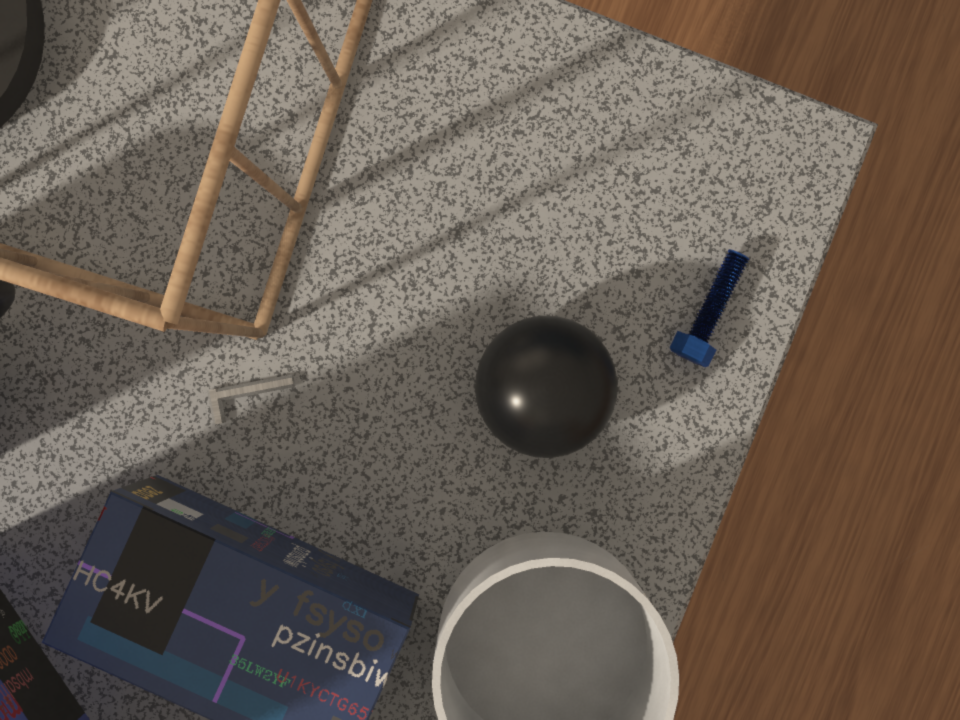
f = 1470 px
| width of the ball (cm) | 5.5 |
| the bolt distance from viewpoint (cm) | 60.2 |
| the ball depth from viewpoint (cm) | 55.6 |
| estimated 3D distance, the box at 228,611 to the ball at 546,386 (cm) | 14.4 |
| range to the hex key (cm) | 60.8 |
